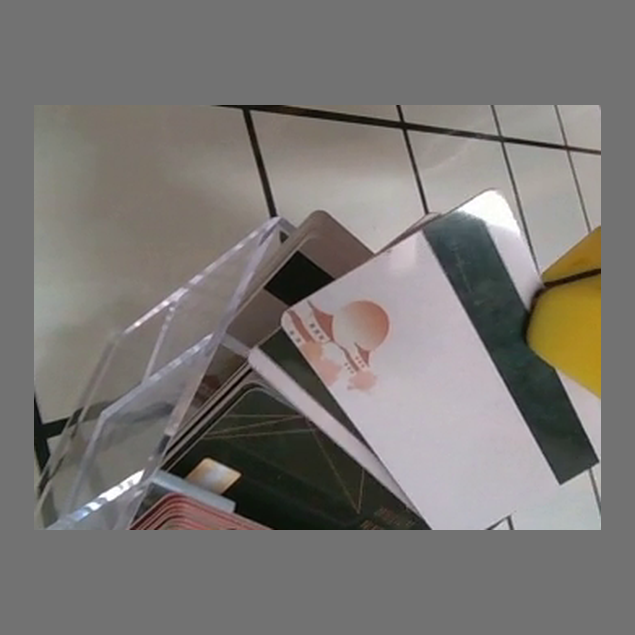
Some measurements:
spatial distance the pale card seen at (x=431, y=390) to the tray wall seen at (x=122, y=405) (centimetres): 7.7
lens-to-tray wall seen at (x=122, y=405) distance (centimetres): 16.6
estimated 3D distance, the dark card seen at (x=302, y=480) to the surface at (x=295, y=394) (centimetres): 2.9
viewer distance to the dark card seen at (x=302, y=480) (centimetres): 16.5
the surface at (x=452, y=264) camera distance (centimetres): 13.5
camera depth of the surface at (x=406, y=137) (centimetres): 32.0
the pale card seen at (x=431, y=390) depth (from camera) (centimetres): 14.7
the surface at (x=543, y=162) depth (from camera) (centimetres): 42.6
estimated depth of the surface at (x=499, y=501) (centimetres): 16.3
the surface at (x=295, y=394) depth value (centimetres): 14.9
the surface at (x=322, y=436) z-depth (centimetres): 15.8
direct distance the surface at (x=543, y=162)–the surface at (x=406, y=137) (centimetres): 15.2
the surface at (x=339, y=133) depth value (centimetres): 28.5
